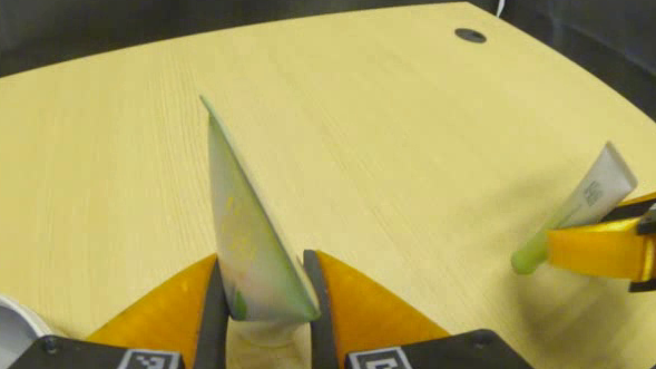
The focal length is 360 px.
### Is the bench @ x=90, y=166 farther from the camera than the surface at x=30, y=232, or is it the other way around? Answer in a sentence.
Between the bench @ x=90, y=166 and the surface at x=30, y=232, the greater distance from the camera belongs to the bench @ x=90, y=166.

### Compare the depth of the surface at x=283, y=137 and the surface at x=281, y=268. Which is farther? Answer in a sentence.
Measured from the camera, the farther of the surface at x=283, y=137 and the surface at x=281, y=268 is the surface at x=283, y=137.

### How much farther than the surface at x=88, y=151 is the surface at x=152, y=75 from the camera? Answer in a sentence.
The depth of the surface at x=152, y=75 minus the depth of the surface at x=88, y=151 comes out to 86 mm.

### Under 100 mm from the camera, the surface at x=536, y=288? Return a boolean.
false

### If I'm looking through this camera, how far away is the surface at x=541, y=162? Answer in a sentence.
Looking through the camera, the surface at x=541, y=162 is about 317 mm away.

